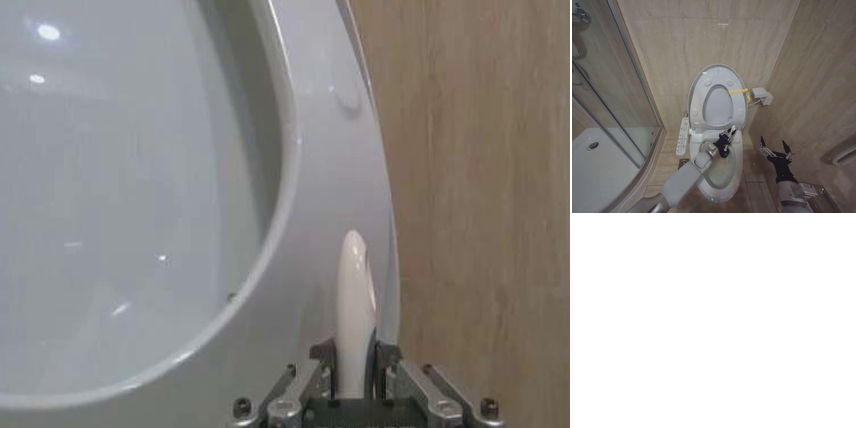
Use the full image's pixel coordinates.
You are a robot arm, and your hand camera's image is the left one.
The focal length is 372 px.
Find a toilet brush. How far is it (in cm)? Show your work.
Position in the image: (354, 303)
Edge pixels: (335, 314), (376, 315)
Apparent span = √((376 - 335)² + (315 - 314)²) = 41 px
Physical span ≈ 2.0 cm
Distance from the camera = focal length · physical span / apparent span = 372 · 2.0 / 41 = 18.1 cm
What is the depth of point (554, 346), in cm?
42.7
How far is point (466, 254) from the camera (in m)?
0.505
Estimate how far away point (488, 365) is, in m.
0.479
